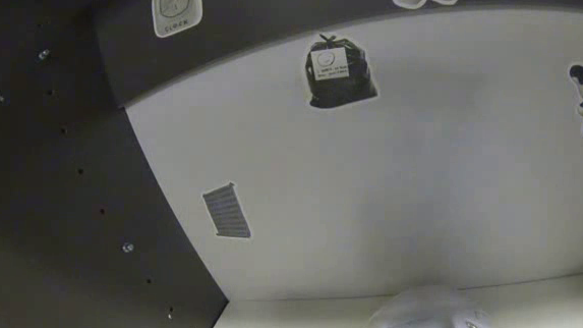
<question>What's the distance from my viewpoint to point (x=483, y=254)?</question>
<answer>Roughly 17.7 centimeters</answer>
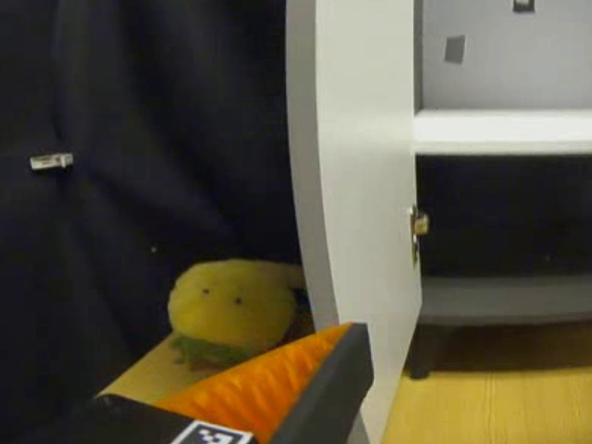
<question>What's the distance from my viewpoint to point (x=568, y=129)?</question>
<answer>Roughly 43.6 centimeters</answer>
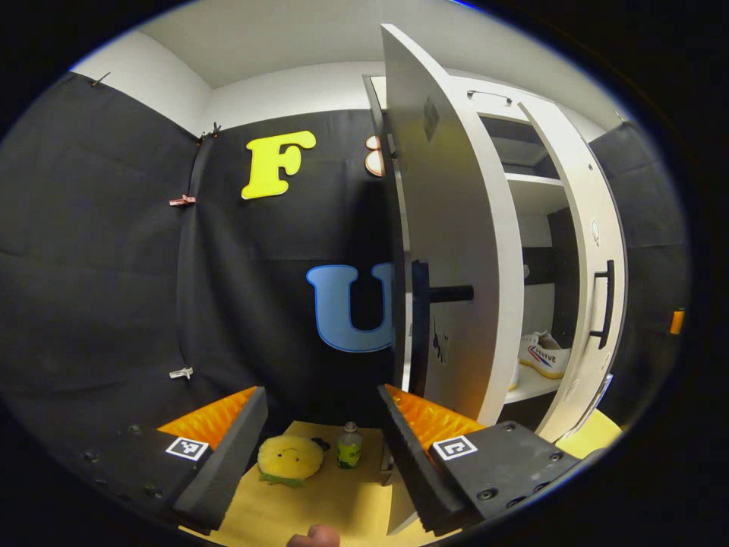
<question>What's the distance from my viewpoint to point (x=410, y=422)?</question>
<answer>Roughly 9.4 centimeters</answer>
